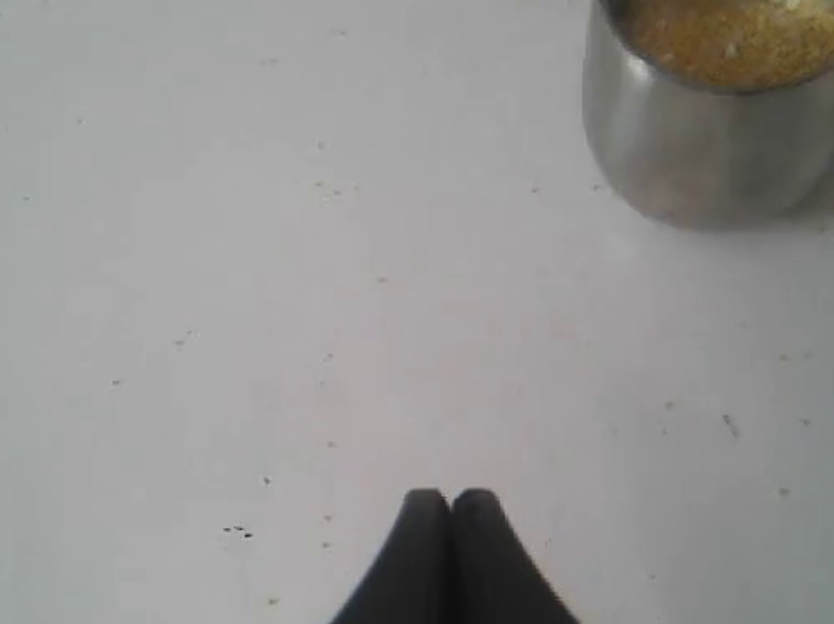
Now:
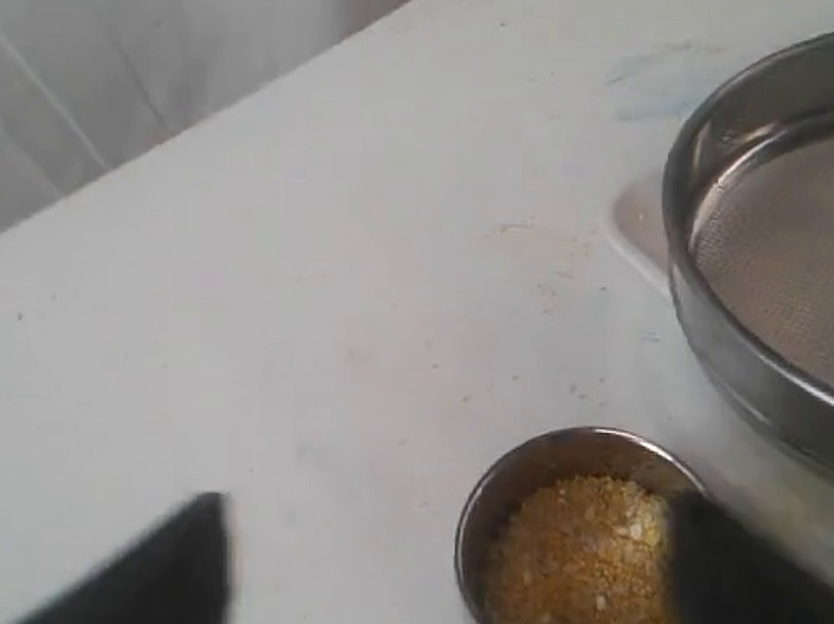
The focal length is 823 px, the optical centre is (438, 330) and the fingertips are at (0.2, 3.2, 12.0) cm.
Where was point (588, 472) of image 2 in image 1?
out of view
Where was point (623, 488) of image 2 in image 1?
out of view
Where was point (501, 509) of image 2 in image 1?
out of view
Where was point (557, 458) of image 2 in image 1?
out of view
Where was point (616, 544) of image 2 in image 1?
[766, 8]
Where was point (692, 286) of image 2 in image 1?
out of view
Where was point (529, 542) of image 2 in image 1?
out of view
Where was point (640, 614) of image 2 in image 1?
[767, 66]
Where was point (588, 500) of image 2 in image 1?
out of view
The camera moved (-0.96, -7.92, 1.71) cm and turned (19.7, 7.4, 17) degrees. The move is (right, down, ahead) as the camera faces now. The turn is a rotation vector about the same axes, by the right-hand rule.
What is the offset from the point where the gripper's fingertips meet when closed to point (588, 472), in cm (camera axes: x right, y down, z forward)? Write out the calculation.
Match in image 1: out of view, so can't triangulate
Depth ≈ 24.0 cm
Right of the camera = (x - centre x) * depth / focal length = (588 - 438) * 24.0 / 823 = 4.4 cm
Down from the camera = (y - centre y) * depth / focal length = (472 - 330) * 24.0 / 823 = 4.1 cm
From the fingertips = (right, down, depth) - fingertips = (4.4, 4.1, 24.0) - (0.2, 3.2, 12.0) = (4.2, 0.9, 12.0) cm
Between the fingers? no
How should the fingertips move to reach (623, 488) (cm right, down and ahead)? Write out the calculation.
Match in image 1: out of view, so can't triangulate
Depth ≈ 23.4 cm
Right of the camera = (x - centre x) * depth / focal length = (623 - 438) * 23.4 / 823 = 5.3 cm
Down from the camera = (y - centre y) * depth / focal length = (488 - 330) * 23.4 / 823 = 4.5 cm
From the fingertips = (right, down, depth) - fingertips = (5.3, 4.5, 23.4) - (0.2, 3.2, 12.0) = (5.1, 1.3, 11.4) cm
Between the fingers? no
